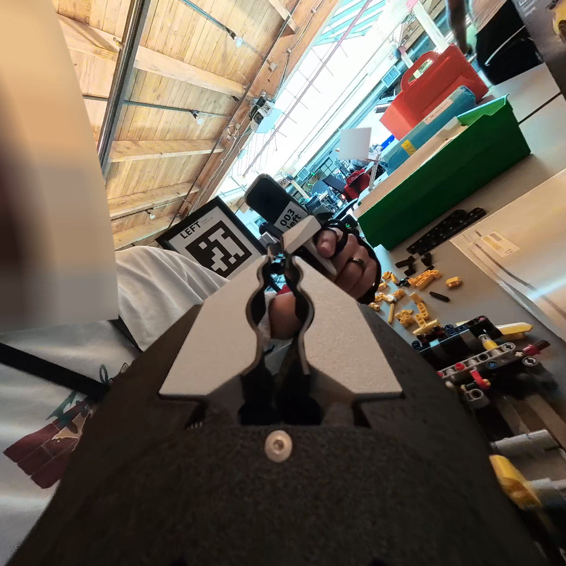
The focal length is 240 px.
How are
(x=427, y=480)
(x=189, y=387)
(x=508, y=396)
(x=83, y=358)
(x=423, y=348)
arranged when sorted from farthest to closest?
(x=83, y=358) → (x=423, y=348) → (x=508, y=396) → (x=189, y=387) → (x=427, y=480)

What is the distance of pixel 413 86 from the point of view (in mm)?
1062

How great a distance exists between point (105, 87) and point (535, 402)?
3.968m

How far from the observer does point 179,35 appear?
2892 mm

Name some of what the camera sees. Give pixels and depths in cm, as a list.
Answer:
- green bin [444, 183]: 43.3 cm
- black plate [447, 229]: 39.3 cm

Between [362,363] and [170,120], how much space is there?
5.028m

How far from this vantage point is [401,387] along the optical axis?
0.065 meters

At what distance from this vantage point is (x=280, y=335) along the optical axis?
50.9cm

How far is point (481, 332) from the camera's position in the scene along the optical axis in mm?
196

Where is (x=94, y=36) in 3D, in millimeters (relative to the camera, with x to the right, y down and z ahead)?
(-1715, -2242, 2164)

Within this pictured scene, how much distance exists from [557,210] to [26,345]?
23.13 inches

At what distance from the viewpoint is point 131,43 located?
83.37 inches

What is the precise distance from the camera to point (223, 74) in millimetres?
3940

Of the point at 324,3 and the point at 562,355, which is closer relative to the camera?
the point at 562,355

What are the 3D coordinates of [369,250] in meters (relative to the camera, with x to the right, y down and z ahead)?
(0.103, -0.038, 0.282)

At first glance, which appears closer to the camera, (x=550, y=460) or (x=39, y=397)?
(x=550, y=460)

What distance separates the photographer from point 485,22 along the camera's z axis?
1.088 meters

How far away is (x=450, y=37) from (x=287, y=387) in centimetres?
689.1
